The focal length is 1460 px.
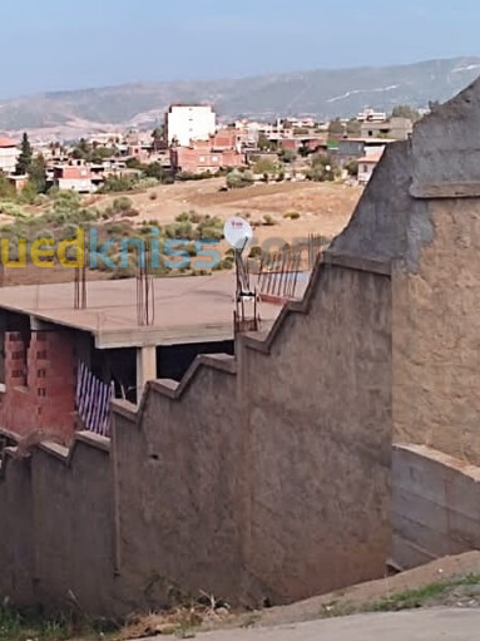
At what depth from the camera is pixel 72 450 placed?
1632 centimetres

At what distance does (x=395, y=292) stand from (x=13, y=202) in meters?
69.2

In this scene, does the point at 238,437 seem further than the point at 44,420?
No

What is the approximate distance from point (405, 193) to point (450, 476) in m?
2.03

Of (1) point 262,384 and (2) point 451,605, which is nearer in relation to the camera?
(2) point 451,605

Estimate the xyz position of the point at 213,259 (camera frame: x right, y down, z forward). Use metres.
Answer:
(-0.91, -2.13, 50.56)

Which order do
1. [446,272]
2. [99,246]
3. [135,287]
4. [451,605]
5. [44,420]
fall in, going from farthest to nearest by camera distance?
[99,246] → [135,287] → [44,420] → [446,272] → [451,605]

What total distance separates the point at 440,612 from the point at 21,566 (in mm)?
10274

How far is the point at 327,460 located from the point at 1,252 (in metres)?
40.2

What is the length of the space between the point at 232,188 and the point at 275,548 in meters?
63.2

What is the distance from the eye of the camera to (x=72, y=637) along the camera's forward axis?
1332 cm

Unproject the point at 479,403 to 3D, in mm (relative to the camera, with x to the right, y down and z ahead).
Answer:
(1670, 575, 10365)

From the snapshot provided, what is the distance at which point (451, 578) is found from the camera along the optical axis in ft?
30.5

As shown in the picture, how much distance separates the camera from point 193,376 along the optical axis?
45.0 feet

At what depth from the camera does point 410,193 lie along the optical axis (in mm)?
10450

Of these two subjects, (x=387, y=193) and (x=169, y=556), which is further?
(x=169, y=556)

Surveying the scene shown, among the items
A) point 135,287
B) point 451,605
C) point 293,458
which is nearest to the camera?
point 451,605

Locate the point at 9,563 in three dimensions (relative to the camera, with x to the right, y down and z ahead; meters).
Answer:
(-2.85, 3.01, 18.04)

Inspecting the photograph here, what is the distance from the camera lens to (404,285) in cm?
1065

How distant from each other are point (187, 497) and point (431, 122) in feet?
17.2

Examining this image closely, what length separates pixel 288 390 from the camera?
12.3 meters

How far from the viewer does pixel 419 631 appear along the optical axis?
764 centimetres

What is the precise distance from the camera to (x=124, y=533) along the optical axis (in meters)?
15.2
